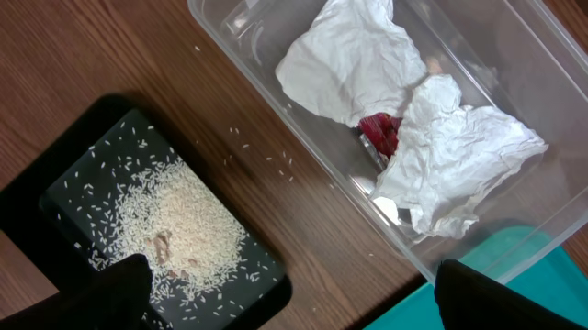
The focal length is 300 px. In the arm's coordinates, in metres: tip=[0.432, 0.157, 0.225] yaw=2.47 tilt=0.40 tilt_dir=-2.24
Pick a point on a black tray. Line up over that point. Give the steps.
Black tray: at (46, 228)
Spot straight below the gripper: (293, 184)
Gap right in the image ~ -0.276 m
Gap up in the image ~ -0.053 m
Image right, in the arm's axes = (cos(yaw), sin(yaw)) = (cos(2.47), sin(2.47)) = (-0.783, 0.622)
Image up, in the arm's axes = (-sin(yaw), cos(yaw)) = (-0.622, -0.783)
Move = gap right * image right + gap up * image up = -0.276 * (-0.783, 0.622) + (-0.053) * (-0.622, -0.783) = (0.249, -0.130) m
Target = tip + move = (0.432, 0.157) + (0.249, -0.130) = (0.681, 0.027) m
Distance to move = sqrt(0.249**2 + (-0.130)**2) = 0.281 m
Already lined up (within 0.02 m)? 0.281 >= 0.02, so no
